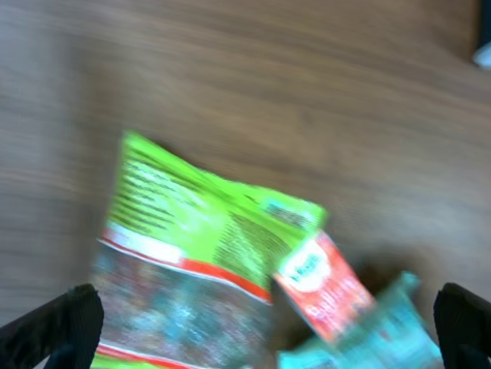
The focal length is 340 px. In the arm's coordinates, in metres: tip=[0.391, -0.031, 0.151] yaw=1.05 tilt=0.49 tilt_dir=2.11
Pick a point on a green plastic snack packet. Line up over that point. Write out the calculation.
Green plastic snack packet: at (201, 234)
Going straight down, the gripper lands at: (219, 230)
Error right in the image ≈ -0.012 m
Error up in the image ≈ -0.002 m
Image right, in the arm's axes = (cos(yaw), sin(yaw)) = (cos(1.05), sin(1.05)) = (0.498, 0.867)
Image up, in the arm's axes = (-sin(yaw), cos(yaw)) = (-0.867, 0.498)
Move = error right × image right + error up × image up = -0.012 × (0.498, 0.867) + (-0.002) × (-0.867, 0.498) = (-0.004, -0.011) m
Target = tip + move = (0.391, -0.031) + (-0.004, -0.011) = (0.387, -0.042) m
Length of the move = √((-0.004)² + (-0.011)²) = 0.012 m
Lined up already (within 0.02 m)? 0.012 < 0.02, so yes
